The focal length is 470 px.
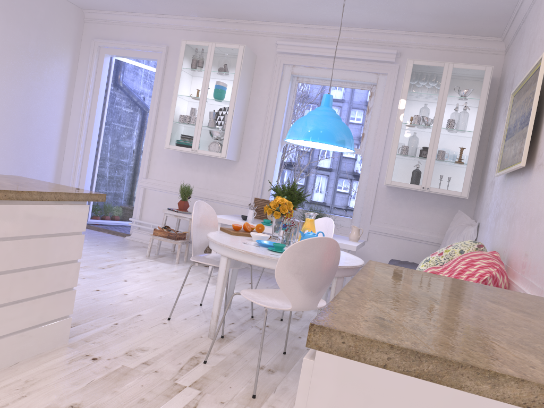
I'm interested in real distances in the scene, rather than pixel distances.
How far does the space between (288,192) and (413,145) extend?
53.7 inches

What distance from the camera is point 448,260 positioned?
316 cm

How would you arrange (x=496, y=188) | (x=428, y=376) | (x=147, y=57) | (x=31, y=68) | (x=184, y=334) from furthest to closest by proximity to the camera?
(x=147, y=57) > (x=31, y=68) > (x=496, y=188) > (x=184, y=334) > (x=428, y=376)

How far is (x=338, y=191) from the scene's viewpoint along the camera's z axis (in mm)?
8769

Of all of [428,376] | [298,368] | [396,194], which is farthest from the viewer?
[396,194]

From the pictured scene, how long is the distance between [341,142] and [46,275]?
7.06 ft

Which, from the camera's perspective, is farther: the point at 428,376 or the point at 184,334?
the point at 184,334

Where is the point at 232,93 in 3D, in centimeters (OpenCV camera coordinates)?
(-45, -127, 539)

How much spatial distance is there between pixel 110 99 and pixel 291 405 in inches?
219

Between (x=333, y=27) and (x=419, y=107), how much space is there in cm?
143

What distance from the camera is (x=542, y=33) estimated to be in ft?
10.2

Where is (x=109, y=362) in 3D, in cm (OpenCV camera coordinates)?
(-85, 83, 246)

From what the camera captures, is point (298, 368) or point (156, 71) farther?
point (156, 71)

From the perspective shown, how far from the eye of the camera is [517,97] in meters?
3.20

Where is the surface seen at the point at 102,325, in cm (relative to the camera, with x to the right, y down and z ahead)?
(-106, 77, 296)

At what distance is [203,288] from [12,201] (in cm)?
241

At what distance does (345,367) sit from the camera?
2.72 feet

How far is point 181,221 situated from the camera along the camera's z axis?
602cm

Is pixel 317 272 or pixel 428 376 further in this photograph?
pixel 317 272

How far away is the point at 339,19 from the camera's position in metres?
5.14

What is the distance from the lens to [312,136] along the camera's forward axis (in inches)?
136

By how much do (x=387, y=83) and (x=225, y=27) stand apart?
2.13m

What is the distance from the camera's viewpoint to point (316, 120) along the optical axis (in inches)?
138
